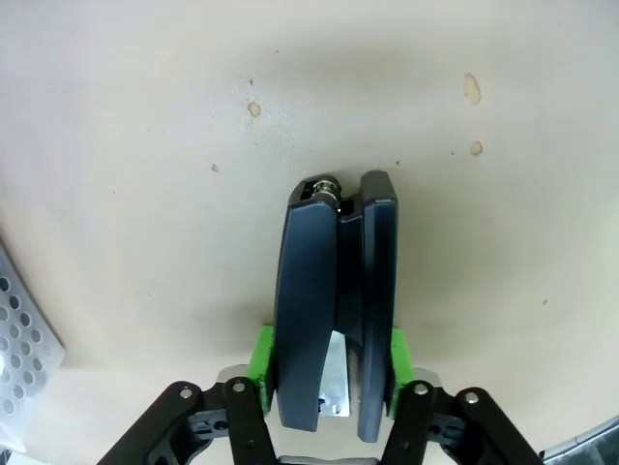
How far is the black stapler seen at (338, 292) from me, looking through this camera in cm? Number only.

10.8

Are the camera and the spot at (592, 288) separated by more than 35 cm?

No

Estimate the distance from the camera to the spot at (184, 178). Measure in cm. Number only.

12.6

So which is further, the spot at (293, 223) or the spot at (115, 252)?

spot at (115, 252)

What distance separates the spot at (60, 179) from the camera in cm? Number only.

12.7

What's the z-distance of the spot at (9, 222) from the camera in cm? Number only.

13.8

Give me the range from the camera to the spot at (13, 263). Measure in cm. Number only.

14.9

